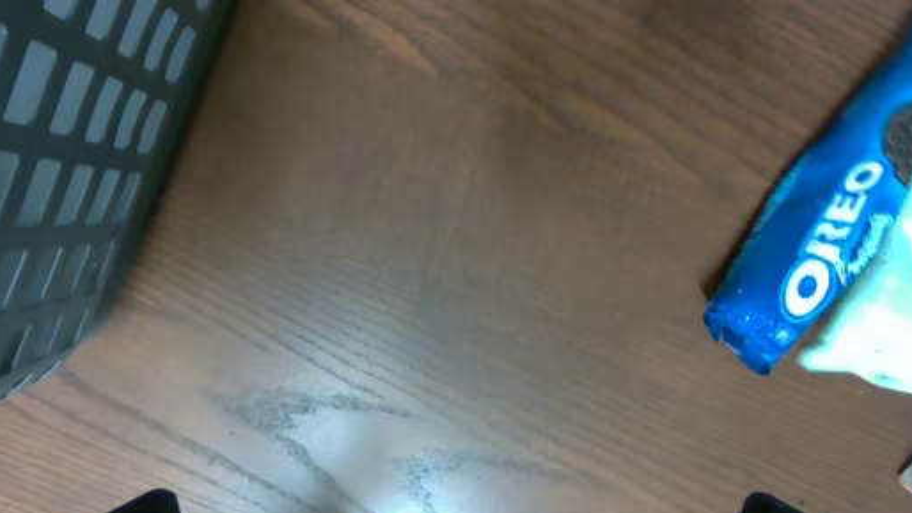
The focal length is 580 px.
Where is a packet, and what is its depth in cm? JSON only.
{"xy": [833, 205], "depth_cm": 29.2}
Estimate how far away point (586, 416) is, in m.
0.341
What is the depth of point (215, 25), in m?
0.289
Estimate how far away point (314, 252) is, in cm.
32.8
